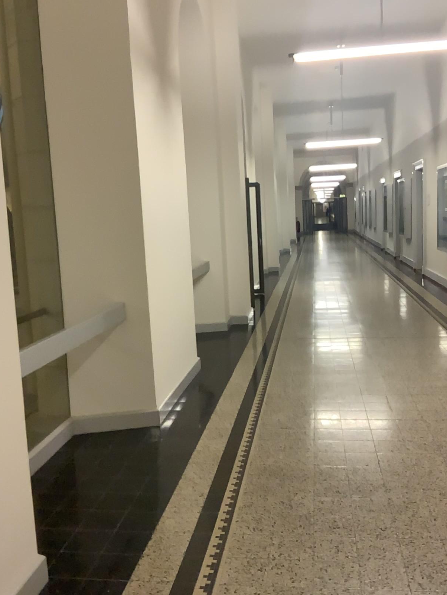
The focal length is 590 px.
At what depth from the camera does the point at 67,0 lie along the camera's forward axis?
4.10m

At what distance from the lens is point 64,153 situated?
425cm

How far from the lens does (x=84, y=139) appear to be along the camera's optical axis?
4257 mm

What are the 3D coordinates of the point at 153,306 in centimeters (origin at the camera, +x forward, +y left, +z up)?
(473, 55, -7)

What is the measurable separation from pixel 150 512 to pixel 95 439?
3.77 ft

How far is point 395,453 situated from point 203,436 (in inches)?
51.7

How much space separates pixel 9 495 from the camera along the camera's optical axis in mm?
2445

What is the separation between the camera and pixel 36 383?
433 cm

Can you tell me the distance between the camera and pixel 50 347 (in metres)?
3.45

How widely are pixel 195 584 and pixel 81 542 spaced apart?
0.69 meters

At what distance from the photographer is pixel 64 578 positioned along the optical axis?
2.70 m

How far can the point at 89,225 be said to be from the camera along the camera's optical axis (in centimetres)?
435

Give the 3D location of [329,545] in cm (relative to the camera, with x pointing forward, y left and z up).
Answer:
(283, -49, -116)

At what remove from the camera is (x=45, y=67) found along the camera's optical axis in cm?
418

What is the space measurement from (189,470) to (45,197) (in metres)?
2.19

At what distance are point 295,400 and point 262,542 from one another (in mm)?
2057

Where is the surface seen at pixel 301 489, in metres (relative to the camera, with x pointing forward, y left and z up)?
(3.39, -0.44, -1.08)

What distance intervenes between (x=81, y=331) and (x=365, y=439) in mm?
2007
